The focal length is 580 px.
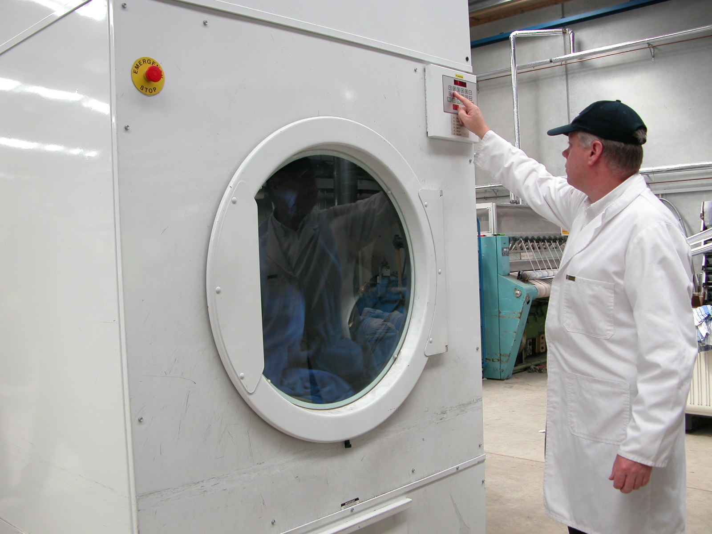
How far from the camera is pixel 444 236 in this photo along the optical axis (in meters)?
1.62

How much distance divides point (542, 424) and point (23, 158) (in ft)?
10.7

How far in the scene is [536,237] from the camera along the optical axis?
17.4 ft

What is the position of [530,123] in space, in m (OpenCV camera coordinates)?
(1.98, -1.63, 6.60)

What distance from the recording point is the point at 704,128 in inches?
218

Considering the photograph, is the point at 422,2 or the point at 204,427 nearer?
the point at 204,427

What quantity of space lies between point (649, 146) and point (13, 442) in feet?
19.8

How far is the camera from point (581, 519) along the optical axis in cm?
148

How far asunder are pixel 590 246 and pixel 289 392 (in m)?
0.85

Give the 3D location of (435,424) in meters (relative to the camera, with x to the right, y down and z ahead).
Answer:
(0.22, 0.43, 1.60)

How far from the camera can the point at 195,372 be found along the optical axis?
3.67 feet

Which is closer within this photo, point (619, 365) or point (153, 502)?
point (153, 502)

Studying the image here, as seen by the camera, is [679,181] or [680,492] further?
[679,181]

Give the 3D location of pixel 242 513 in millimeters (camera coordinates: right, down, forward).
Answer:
(-234, 508, 1192)

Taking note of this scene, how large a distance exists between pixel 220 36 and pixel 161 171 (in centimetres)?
31

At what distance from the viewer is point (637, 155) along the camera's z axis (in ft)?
4.92

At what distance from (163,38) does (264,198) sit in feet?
1.30

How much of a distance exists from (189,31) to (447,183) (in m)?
0.81

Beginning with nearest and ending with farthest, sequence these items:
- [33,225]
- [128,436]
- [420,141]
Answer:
[128,436] < [33,225] < [420,141]

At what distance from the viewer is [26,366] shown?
54.4 inches

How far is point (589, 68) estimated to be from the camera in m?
6.17

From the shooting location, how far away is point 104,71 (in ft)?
3.39

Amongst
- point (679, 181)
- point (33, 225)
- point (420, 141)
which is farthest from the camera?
point (679, 181)
